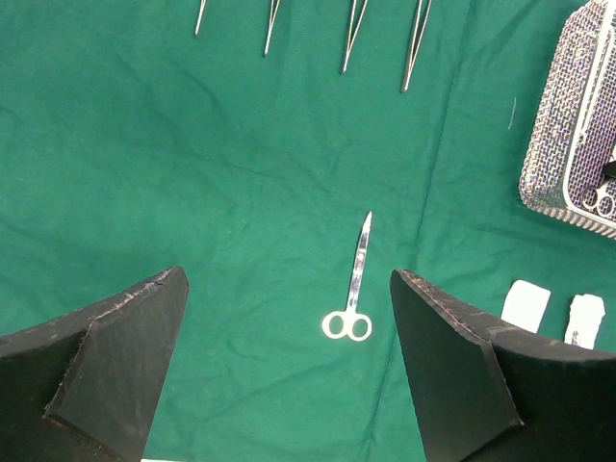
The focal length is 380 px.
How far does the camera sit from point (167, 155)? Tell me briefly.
The estimated depth of point (167, 155) from the camera is 34.8 cm.
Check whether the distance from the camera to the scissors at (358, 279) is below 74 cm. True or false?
true
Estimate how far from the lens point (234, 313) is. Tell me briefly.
Measured from the camera, point (234, 313) is 37.1 cm away.
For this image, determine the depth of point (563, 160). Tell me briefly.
The distance between the lens and point (563, 160) is 37.1 cm.
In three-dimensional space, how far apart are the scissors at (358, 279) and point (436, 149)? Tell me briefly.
Going straight from the scissors at (358, 279) to point (436, 149) covers 16.4 cm.
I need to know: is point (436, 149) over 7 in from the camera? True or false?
true
